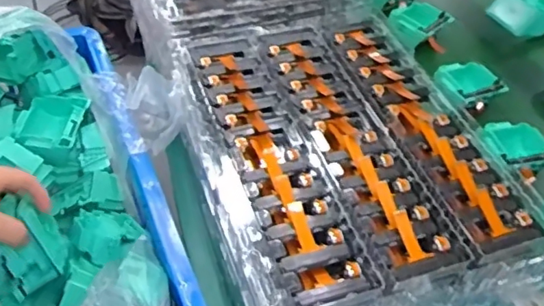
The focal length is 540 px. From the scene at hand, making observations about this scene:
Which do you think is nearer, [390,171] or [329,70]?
[390,171]

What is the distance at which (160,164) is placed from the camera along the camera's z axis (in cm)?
63.8

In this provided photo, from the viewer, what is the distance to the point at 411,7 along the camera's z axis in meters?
0.853

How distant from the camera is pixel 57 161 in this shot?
0.609 metres

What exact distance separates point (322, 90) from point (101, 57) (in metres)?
0.304

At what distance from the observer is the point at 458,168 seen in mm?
513

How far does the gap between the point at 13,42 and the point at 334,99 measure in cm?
35.8

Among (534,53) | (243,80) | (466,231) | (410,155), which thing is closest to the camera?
(466,231)

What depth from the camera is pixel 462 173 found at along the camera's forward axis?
509mm

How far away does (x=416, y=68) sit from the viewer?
634 mm

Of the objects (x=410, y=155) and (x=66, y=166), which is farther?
(x=66, y=166)

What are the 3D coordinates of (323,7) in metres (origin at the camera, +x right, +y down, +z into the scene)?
(0.064, -0.182, 0.688)

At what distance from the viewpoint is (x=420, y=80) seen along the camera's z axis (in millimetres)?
612

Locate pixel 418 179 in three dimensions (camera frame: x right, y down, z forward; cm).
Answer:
(13.7, 2.5, 51.1)

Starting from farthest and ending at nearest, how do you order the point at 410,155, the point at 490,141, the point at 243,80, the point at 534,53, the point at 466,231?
the point at 534,53
the point at 490,141
the point at 243,80
the point at 410,155
the point at 466,231

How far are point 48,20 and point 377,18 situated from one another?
0.394 metres

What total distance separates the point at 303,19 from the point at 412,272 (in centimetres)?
36.5

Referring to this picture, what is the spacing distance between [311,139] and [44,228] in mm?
273

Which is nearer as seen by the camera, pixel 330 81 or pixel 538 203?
pixel 538 203

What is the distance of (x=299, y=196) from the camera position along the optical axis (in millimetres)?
486

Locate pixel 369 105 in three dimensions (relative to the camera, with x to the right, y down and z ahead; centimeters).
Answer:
(10.3, -5.0, 57.9)

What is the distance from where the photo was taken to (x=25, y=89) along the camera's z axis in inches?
25.68

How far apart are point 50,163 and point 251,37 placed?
0.273 m
